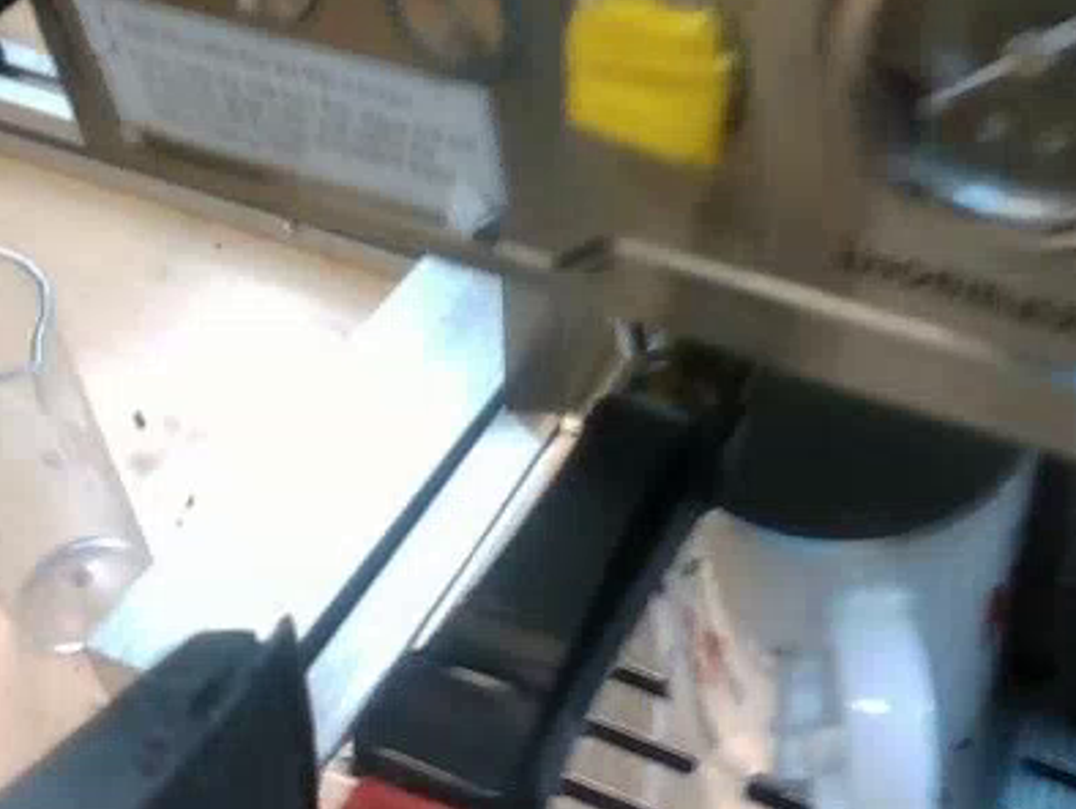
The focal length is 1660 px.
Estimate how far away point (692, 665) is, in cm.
36.6
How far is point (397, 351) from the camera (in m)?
0.49
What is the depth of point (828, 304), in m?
0.22
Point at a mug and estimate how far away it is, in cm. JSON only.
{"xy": [910, 578], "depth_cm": 31.4}
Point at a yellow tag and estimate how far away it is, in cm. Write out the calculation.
Location: (648, 72)
Endpoints: (563, 44), (737, 101)
Apparent span = sqrt((737 - 563)^2 + (101 - 44)^2) = 183 px
Actual span ≈ 2.3 cm
Distance from the camera = focal length * actual span / apparent span = 1660 * 2.3 / 183 = 20.9 cm
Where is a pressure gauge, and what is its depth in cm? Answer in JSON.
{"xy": [1033, 72], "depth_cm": 18.7}
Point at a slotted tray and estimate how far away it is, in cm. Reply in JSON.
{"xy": [692, 796], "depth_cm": 38.2}
